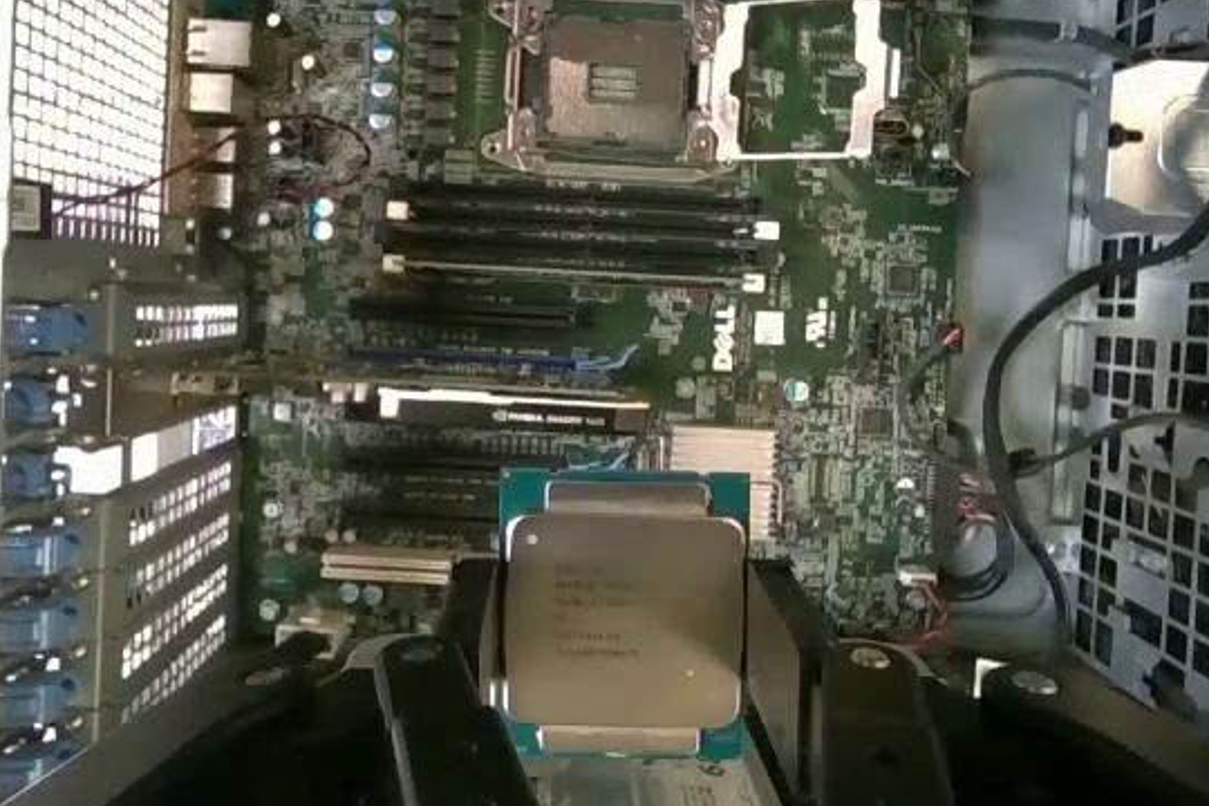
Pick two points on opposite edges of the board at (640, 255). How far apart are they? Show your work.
Actual size ≈ 28.8 cm
Opposite edges: (241, 239), (952, 268)
Apparent size = √((952 - 241)² + (268 - 239)²) = 712 px
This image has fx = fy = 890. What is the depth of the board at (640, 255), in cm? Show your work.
Depth = focal length × actual size / apparent size = 890 × 28.8 / 712 = 36.0 cm
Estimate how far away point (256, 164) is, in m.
0.350
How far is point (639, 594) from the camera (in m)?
0.159
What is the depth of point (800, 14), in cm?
35.5
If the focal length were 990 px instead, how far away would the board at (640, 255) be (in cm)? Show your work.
Depth = focal length × actual size / apparent size = 990 × 28.8 / 712 = 40.0 cm
